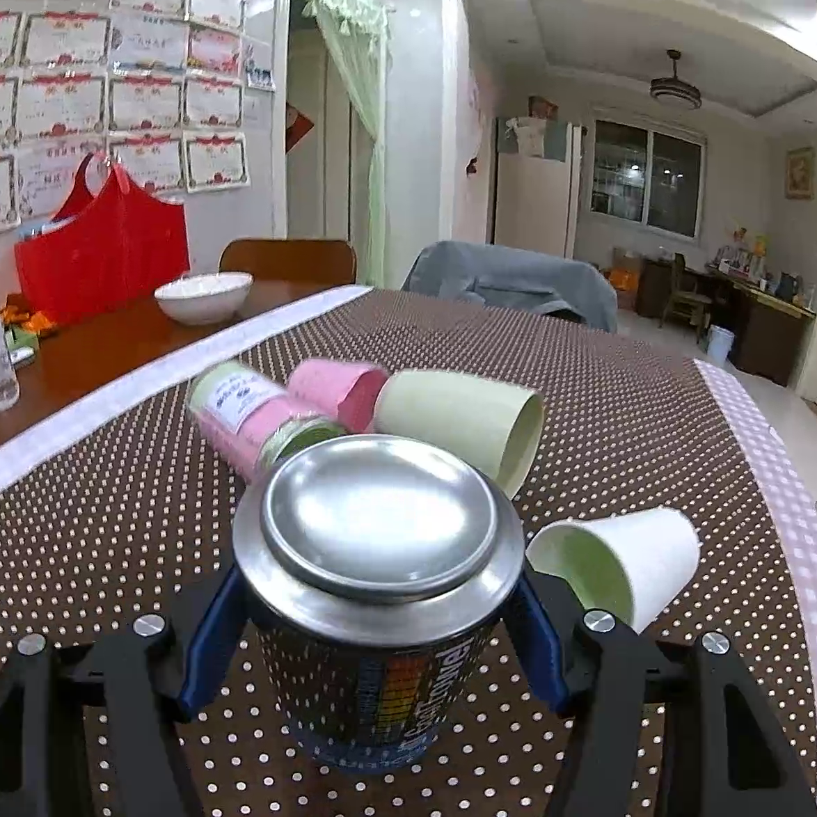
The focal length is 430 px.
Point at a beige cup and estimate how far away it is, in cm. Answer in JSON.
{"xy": [488, 422], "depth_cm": 24.8}
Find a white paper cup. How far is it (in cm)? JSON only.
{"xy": [628, 566], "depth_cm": 14.4}
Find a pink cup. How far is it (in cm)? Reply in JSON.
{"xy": [345, 390], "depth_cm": 31.7}
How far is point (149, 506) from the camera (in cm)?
26.7
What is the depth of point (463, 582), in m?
0.076
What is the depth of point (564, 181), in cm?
291.8
